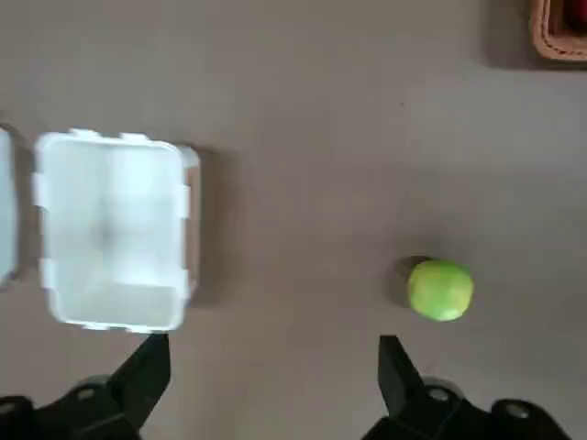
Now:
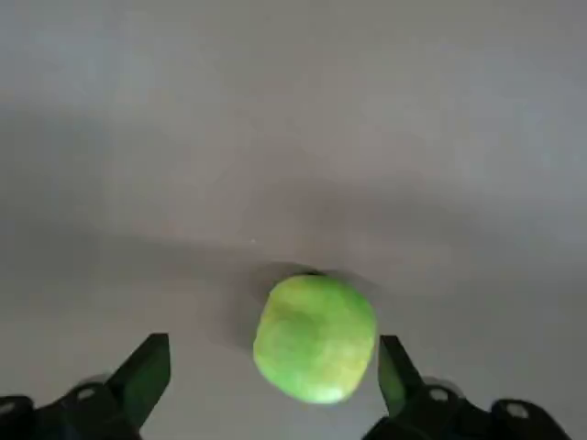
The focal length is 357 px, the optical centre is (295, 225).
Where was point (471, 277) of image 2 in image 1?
[513, 250]
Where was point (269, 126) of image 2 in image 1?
[401, 191]
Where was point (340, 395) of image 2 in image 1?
[459, 312]
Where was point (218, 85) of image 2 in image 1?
[375, 176]
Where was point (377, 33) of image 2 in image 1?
[449, 139]
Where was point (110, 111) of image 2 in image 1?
[325, 195]
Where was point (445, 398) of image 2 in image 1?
on the gripper
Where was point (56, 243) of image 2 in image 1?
[300, 262]
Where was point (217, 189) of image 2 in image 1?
[378, 224]
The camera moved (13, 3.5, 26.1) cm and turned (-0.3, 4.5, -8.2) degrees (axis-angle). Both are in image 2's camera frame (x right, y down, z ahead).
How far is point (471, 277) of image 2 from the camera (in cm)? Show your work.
Match in image 1: (513, 250)
Lens distortion: small
Corrected for the turn = (513, 250) rotated by (0.3, -4.5, 8.2) degrees = (471, 275)
Disparity in y = 275 - 277 = -2 px, too small to triangulate
Depth ≈ 27.6 cm
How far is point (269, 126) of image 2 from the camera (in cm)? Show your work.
Match in image 1: (401, 191)
Lens distortion: small
Corrected for the turn = (401, 191) rotated by (0.3, -4.5, 8.2) degrees = (375, 203)
Disparity in x = 375 - 269 = 106 px
Pixels from centre = 375 - 295 = 80 px
Depth = (focal length * move right - pixels from centre * move ahead) / disparity = (357 * 13 - 80 * 26.1) / 106 = (4641 - 2088) / 106 = 2553 / 106 = 24.1 cm
